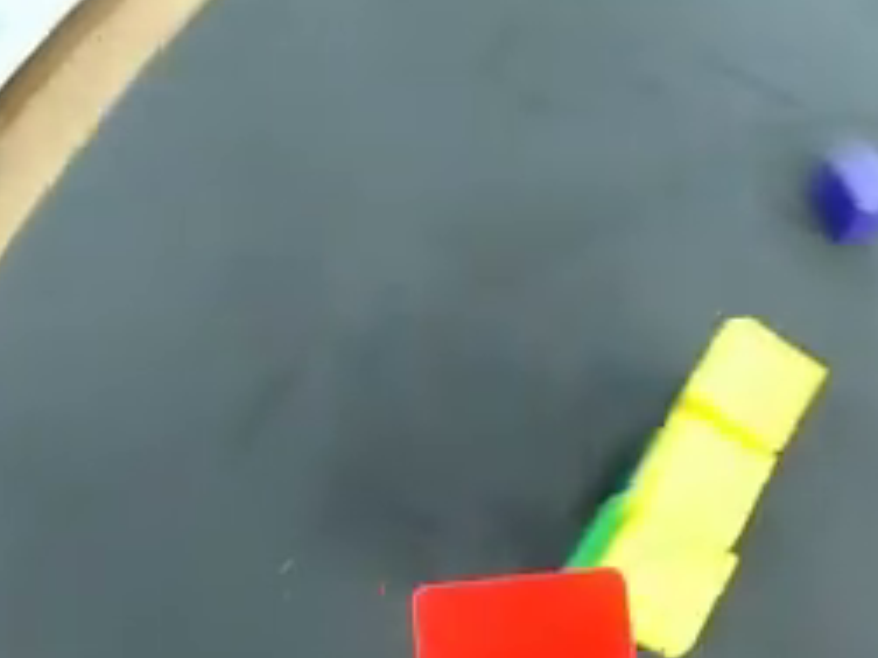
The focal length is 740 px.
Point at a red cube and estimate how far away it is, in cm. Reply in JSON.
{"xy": [522, 656], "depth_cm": 10.3}
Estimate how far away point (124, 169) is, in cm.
31.7
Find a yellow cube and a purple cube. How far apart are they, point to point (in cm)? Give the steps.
Yellow cube: pixel (757, 383), depth ~ 20.5 cm
Purple cube: pixel (858, 190), depth ~ 28.6 cm
Gap across the image ~ 12.1 cm
Depth gap = 28.6 - 20.5 = 8.1 cm
Total distance = sqrt(gap across the image**2 + depth gap**2) = sqrt(12.1**2 + 8.1**2) = 14.6 cm
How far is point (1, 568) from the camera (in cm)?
27.3
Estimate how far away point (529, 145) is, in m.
0.322
